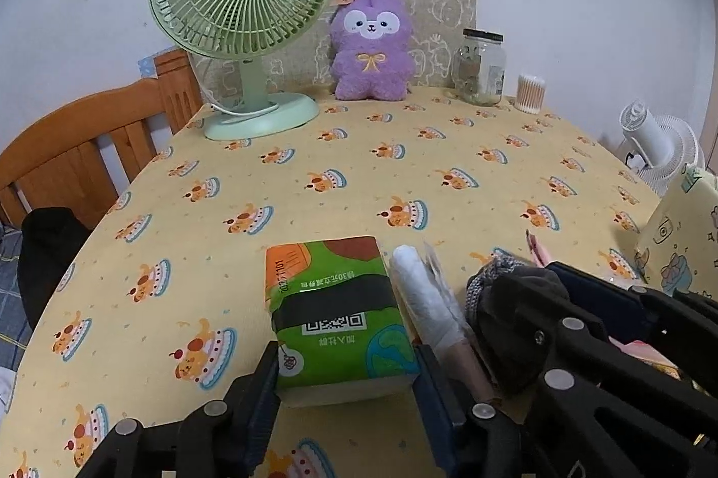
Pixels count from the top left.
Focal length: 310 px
**Check whether the width of the green tissue pack is under 3 in. (Y/N)**
Y

**Determine the distance from the yellow cake-print tablecloth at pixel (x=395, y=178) to the green tissue pack at pixel (x=338, y=314). [inches] No need to be exact.**
7 in

**Which sits closer to the camera, the green tissue pack or the yellow cake-print tablecloth, in this frame?**
the green tissue pack

